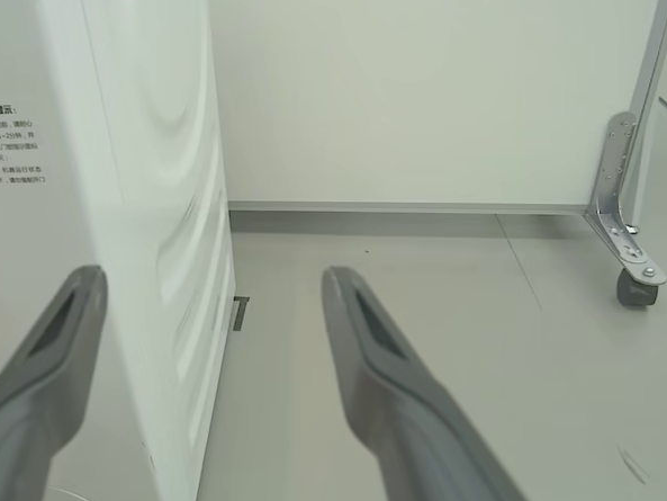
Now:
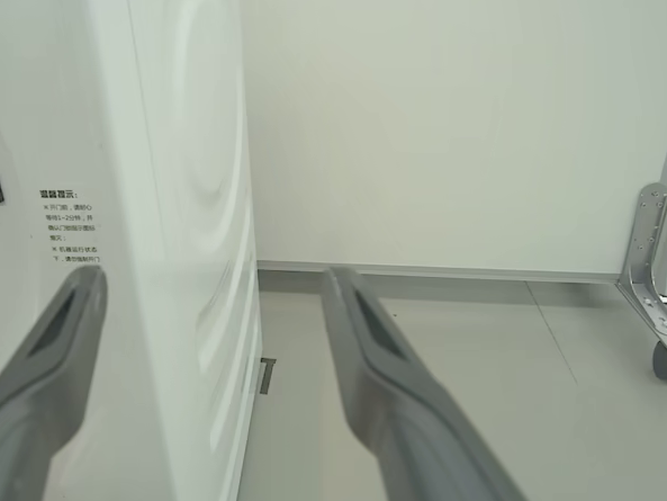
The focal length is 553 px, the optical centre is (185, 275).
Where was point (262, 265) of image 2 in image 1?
[234, 205]
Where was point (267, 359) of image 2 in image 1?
[240, 297]
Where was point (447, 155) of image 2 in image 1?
[417, 87]
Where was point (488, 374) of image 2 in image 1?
[456, 306]
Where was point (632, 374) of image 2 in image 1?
[596, 301]
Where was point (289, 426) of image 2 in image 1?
[261, 361]
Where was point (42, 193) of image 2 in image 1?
out of view
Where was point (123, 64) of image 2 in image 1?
out of view
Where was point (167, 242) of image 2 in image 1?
[118, 166]
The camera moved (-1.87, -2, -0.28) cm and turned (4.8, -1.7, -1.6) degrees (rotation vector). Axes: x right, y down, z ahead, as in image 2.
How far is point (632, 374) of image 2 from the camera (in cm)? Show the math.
Match in image 1: (596, 301)
Lens distortion: too large to triangulate
Estimated depth ~ 76.2 cm
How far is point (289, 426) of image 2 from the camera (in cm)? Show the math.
Match in image 1: (261, 361)
Lens distortion: small
With the camera's turn undone = (261, 361) rotated by (-4.8, 1.7, 1.6) degrees = (276, 412)
Shift in y = 412 - 426 = -14 px
Pixels from centre = 412 - 275 = 137 px
Depth = (focal length * move down - pixels from centre * move ahead) / shift = (553 * (-2) - 137 * (-0.28)) / (-14) = (-1106 - (-38.36)) / (-14) = -1067.64 / (-14) = 76.3 cm
